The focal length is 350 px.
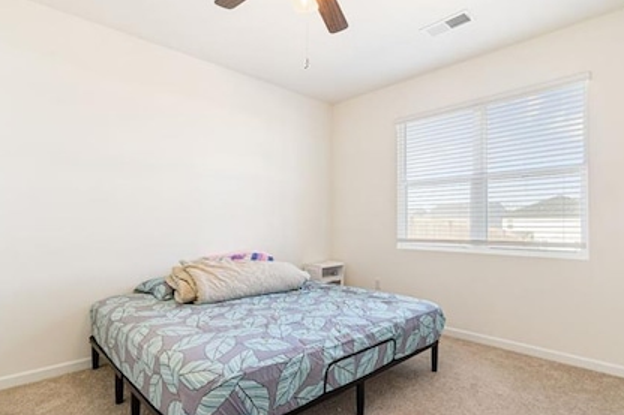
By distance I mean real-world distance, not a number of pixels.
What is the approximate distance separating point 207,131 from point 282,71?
37.3 inches

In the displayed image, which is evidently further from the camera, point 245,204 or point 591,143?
point 245,204

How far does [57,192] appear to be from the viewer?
2597 millimetres

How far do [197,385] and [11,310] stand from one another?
1.87 meters

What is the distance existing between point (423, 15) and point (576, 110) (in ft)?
4.45

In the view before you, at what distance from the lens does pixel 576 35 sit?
2.53 meters

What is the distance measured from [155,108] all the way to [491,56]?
2916 millimetres

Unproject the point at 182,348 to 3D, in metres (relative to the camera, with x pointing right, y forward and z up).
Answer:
(-0.56, 1.56, -0.63)

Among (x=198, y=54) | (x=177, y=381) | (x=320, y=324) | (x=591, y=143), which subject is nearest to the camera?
(x=177, y=381)

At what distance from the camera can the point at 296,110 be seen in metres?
4.09

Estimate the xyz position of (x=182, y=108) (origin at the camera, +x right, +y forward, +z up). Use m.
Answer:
(-1.12, 3.20, 0.86)

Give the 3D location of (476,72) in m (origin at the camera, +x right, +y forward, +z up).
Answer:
(1.50, 3.08, 1.21)

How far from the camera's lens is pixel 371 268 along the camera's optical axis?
391 cm

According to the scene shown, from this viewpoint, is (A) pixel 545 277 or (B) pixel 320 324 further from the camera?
(A) pixel 545 277

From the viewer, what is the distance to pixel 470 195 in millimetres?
3123

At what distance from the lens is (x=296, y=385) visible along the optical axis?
1.52 m

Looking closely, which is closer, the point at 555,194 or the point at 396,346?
the point at 396,346

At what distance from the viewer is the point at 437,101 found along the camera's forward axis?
11.1ft

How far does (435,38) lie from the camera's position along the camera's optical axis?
9.22ft

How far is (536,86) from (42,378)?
13.9 feet

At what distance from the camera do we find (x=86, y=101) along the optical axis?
2.74 meters

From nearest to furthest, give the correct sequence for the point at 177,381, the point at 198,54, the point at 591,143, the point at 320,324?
1. the point at 177,381
2. the point at 320,324
3. the point at 591,143
4. the point at 198,54

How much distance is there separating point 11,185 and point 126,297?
1.03m
